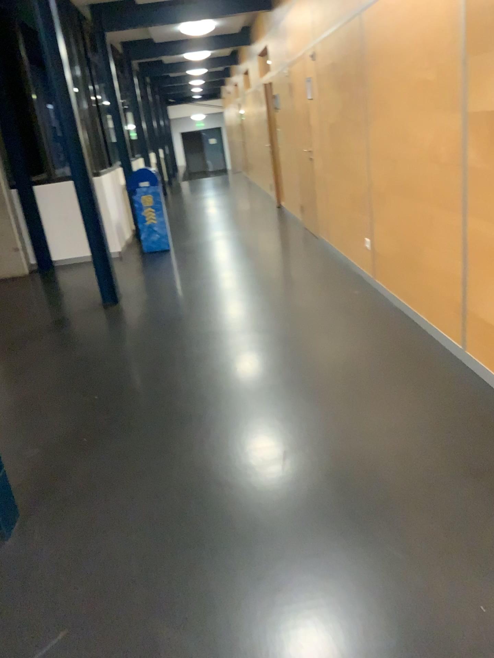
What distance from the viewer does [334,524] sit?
6.59 feet

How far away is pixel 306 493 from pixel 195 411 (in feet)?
3.13

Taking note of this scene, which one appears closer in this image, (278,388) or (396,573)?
(396,573)

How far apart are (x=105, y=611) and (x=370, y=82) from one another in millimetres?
3703

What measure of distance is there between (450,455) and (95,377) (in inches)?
88.1

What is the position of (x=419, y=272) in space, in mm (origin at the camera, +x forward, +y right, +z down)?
(3566, 1125, -320)

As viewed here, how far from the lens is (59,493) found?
2428 mm

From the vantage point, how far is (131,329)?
14.4 ft

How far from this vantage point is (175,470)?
2479 millimetres

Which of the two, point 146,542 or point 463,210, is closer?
point 146,542

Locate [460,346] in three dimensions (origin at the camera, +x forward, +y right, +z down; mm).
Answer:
(3141, 1226, 144)

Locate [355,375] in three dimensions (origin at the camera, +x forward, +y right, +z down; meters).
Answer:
(3.14, 0.62, 0.31)

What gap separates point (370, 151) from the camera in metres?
4.17

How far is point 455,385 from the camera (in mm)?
2875

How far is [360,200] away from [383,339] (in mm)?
1535

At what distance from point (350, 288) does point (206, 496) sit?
9.24 feet

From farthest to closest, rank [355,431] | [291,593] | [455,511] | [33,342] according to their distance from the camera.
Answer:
1. [33,342]
2. [355,431]
3. [455,511]
4. [291,593]

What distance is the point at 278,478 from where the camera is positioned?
2.32m

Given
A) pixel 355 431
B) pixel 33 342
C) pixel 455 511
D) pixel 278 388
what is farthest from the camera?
pixel 33 342

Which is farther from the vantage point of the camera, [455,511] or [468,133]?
[468,133]

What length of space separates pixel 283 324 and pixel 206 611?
256 cm

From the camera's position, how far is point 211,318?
4.38m

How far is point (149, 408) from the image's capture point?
3070mm
